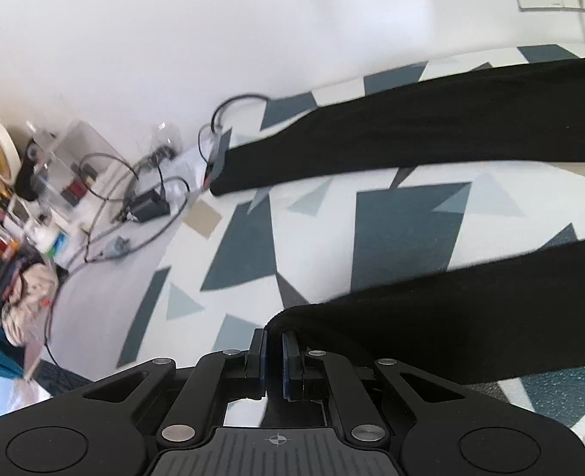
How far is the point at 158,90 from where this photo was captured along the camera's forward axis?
554 mm

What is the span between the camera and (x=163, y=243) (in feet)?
1.470

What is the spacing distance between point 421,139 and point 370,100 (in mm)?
114

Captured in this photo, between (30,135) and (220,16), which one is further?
(30,135)

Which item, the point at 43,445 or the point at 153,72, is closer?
the point at 43,445

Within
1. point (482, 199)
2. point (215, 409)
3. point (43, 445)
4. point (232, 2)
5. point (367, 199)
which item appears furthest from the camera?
point (232, 2)

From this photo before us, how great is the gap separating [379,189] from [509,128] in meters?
0.163

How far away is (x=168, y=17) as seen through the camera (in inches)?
16.58

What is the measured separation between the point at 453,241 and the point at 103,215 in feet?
2.330

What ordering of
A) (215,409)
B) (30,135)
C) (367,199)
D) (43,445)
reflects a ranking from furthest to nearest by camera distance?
1. (30,135)
2. (367,199)
3. (215,409)
4. (43,445)

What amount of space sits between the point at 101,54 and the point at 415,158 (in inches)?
23.02

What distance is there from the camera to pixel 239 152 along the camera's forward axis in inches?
19.51

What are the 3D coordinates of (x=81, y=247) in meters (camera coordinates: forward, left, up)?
(0.641, 0.485, -0.015)

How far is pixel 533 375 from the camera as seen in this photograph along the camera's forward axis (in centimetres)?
14.6

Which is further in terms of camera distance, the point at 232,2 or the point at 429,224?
the point at 232,2

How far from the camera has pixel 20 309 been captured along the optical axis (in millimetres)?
646

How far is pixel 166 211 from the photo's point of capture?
1.760 feet

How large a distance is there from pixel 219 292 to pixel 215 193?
0.562 feet

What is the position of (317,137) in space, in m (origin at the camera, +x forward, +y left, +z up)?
(0.412, -0.033, 0.131)

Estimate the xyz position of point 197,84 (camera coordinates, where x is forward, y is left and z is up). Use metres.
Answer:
(0.539, 0.170, 0.286)

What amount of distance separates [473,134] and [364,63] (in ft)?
0.795

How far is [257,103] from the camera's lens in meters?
0.555

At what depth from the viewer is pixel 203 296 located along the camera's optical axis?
0.363 metres
